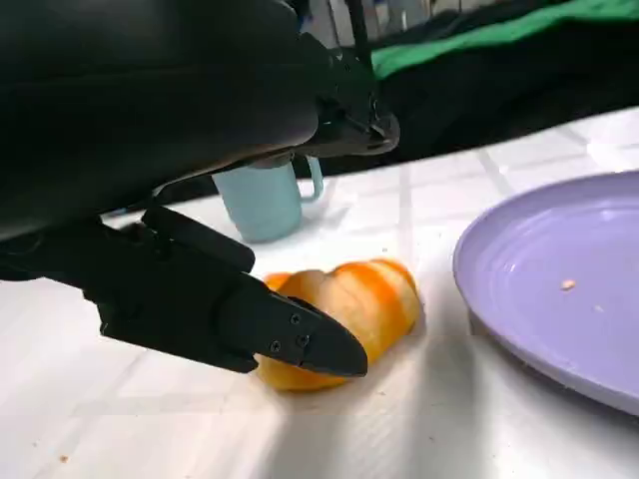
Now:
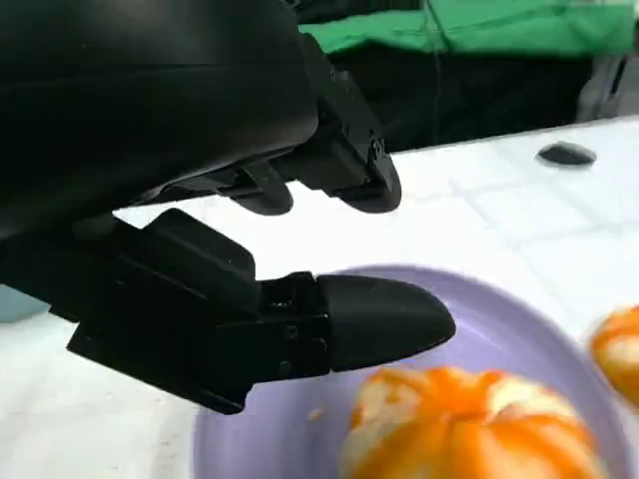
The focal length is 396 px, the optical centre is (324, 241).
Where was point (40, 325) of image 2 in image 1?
[288, 245]
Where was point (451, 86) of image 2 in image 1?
out of view
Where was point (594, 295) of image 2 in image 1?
out of view
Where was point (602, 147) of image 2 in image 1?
out of view
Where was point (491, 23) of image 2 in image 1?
out of view
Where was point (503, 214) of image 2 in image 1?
out of view
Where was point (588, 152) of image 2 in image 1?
out of view
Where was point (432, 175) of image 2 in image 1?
out of view
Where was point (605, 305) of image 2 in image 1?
out of view
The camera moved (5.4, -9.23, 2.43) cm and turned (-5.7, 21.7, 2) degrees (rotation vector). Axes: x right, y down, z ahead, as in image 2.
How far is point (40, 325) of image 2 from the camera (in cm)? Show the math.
Same point in image 1: (288, 245)
Lens distortion: small
Without the rotation = (288, 245) rotated by (5.7, -21.7, -2) degrees = (122, 207)
Disparity in y = 207 - 325 = -118 px
Pixels from centre = 207 - 241 = -34 px
Depth = (focal length * move down - pixels from centre * move ahead) / disparity = (396 * (-9.23) - (-34) * 2.43) / (-118) = (-3655.08 - (-82.62)) / (-118) = -3572.46 / (-118) = 30.3 cm
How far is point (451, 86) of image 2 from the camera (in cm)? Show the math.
Same point in image 1: out of view, so can't triangulate
Depth by eye ≈ 66.7 cm
